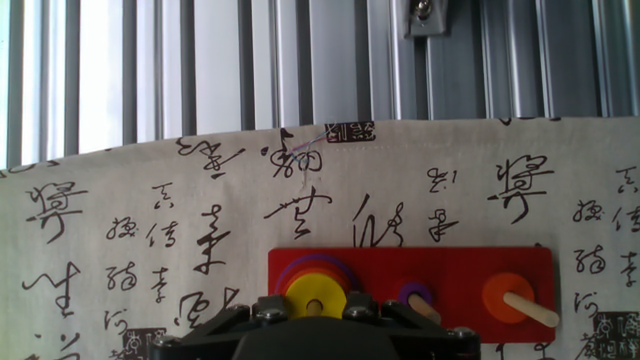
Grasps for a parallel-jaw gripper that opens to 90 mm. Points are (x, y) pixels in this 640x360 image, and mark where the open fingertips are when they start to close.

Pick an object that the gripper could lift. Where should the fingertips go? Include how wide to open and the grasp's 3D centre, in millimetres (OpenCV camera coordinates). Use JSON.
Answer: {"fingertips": [[504, 263], [539, 352]], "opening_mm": 53, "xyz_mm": [115, 76, 263]}

